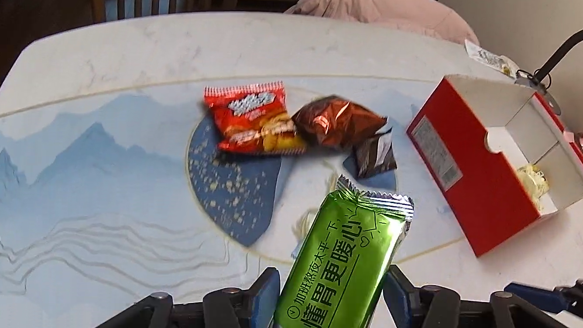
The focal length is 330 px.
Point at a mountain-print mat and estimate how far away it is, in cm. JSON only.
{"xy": [72, 167], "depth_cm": 26.4}
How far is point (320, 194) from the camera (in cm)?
35.2
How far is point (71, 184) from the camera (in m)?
0.26
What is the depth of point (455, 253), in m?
0.37
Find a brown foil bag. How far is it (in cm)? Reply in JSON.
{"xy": [335, 120], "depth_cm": 34.2}
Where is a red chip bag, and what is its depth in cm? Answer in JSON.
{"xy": [252, 118], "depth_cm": 34.3}
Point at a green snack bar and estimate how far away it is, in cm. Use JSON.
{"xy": [343, 276], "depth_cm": 14.4}
